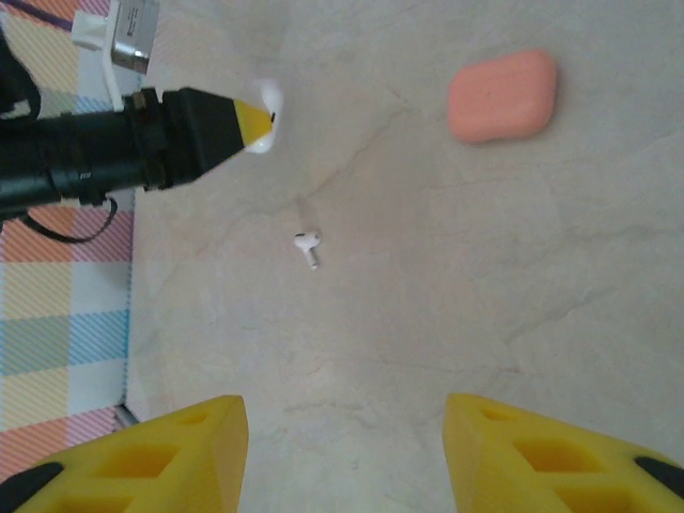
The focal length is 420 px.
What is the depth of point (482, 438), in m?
0.069
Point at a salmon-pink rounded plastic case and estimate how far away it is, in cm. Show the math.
Location: (502, 94)
Endpoints: (447, 103), (557, 90)
Apparent size = √((557 − 447)² + (103 − 90)²) = 111 px
Real size ≈ 5.9 cm
Depth = focal length × real size / apparent size = 420 × 5.9 / 111 = 22.3 cm
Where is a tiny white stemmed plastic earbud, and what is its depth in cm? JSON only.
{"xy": [309, 248], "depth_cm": 36.0}
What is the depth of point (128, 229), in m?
0.725
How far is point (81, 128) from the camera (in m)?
0.271
